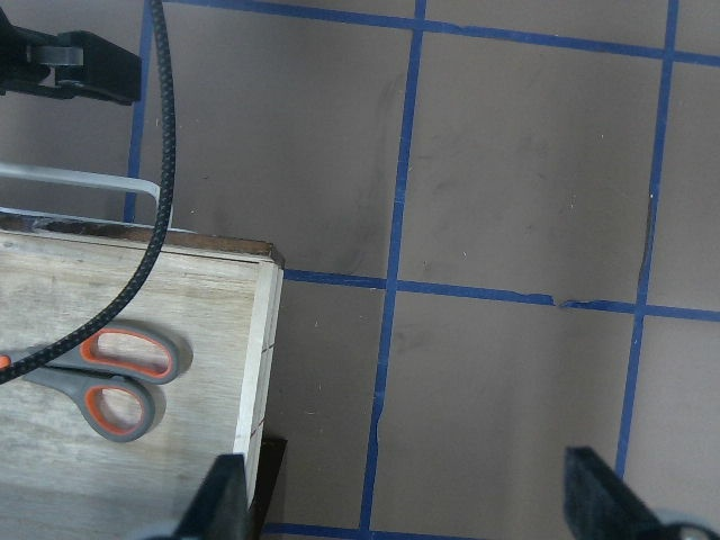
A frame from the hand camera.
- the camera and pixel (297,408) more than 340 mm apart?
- yes
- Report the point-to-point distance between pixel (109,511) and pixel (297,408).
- 178 mm
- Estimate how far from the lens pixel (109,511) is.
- 359 mm
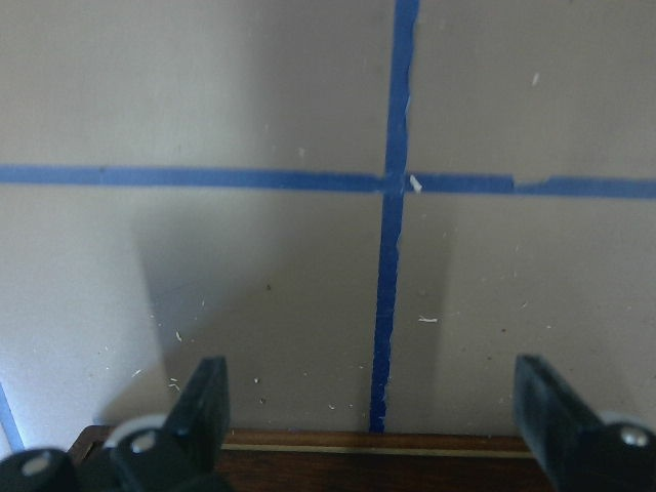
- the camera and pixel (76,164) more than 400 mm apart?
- no
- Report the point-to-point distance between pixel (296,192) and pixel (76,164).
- 108 mm
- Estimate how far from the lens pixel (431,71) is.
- 205 mm
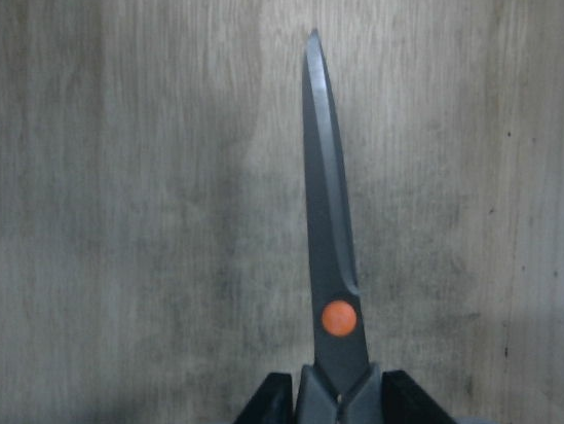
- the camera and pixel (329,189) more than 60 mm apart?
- yes
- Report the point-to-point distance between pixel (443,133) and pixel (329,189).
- 68 mm
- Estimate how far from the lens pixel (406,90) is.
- 173 mm
